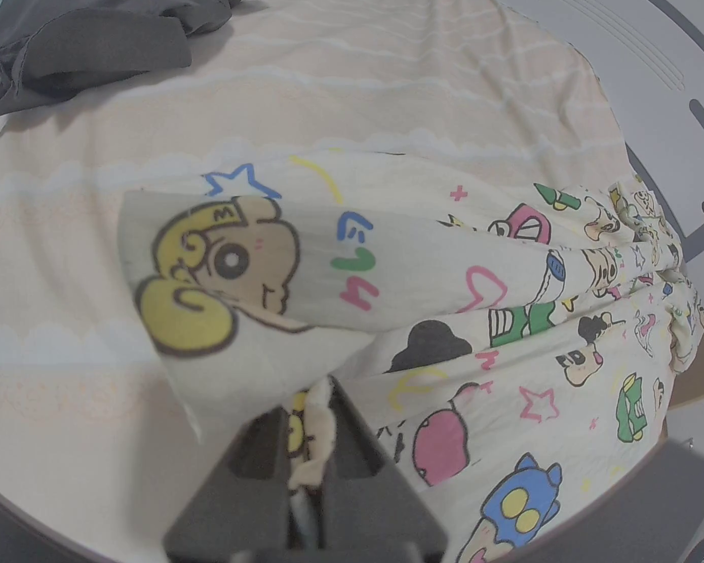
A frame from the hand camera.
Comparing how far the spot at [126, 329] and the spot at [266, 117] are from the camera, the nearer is the spot at [126, 329].
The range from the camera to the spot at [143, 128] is 9.1 cm.
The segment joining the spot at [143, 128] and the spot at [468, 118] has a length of 23.7 cm.
